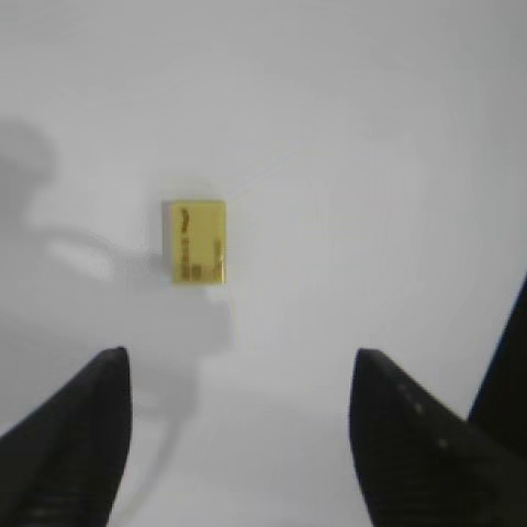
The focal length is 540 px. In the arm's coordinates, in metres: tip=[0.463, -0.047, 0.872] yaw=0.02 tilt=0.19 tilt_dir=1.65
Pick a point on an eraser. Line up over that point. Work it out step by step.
Eraser: at (197, 240)
Where the gripper would land: (239, 287)
Error right in the image ≈ -0.016 m
Error up in the image ≈ 0.021 m
Image right, in the arm's axes = (cos(yaw), sin(yaw)) = (cos(0.02), sin(0.02)) = (1.000, 0.020)
Image up, in the arm's axes = (-sin(yaw), cos(yaw)) = (-0.020, 1.000)
Move = error right × image right + error up × image up = -0.016 × (1.000, 0.020) + 0.021 × (-0.020, 1.000) = (-0.016, 0.021) m
New position = tip + move = (0.463, -0.047) + (-0.016, 0.021) = (0.447, -0.026) m
Length of the move = √((-0.016)² + 0.021²) = 0.026 m
Lined up before the move (within 0.02 m)? 0.026 ≥ 0.02, so no
